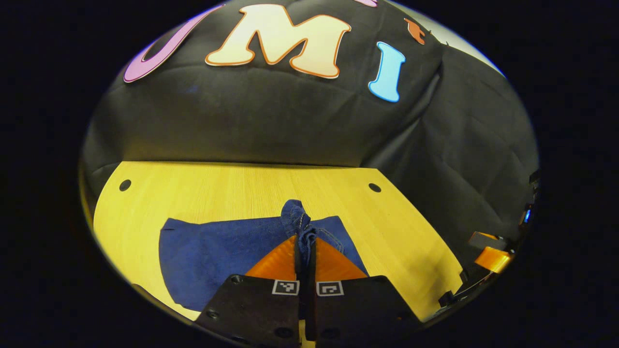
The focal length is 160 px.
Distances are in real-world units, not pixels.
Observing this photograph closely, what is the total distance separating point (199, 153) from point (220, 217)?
0.238 m

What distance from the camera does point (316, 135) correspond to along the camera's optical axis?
1.475 ft

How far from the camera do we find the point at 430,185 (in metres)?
0.708

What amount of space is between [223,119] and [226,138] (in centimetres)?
6.2

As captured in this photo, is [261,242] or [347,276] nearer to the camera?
[347,276]

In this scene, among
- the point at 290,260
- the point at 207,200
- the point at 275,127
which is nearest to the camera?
the point at 290,260

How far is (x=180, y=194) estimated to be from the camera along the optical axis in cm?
27.6

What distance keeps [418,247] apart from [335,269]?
1.294 ft

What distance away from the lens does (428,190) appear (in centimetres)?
71.8

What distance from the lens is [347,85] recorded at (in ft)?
1.210

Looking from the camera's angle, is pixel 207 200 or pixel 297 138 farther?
pixel 297 138

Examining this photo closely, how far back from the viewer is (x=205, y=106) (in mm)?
277

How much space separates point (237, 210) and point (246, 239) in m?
0.094

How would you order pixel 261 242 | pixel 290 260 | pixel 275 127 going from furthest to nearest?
pixel 275 127, pixel 261 242, pixel 290 260

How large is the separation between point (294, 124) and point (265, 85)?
14.9cm

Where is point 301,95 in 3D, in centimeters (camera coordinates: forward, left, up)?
(35.0, 2.1, 23.9)

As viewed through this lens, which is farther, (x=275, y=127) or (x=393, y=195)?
(x=393, y=195)

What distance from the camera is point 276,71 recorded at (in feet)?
0.920

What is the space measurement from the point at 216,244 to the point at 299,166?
15.02 inches

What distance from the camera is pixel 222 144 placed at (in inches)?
14.58

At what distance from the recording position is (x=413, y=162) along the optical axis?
0.672m

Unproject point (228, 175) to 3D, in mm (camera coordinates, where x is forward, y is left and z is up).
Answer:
(384, 220, 5)

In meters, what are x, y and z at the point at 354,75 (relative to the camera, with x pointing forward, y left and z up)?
(0.355, -0.136, 0.346)
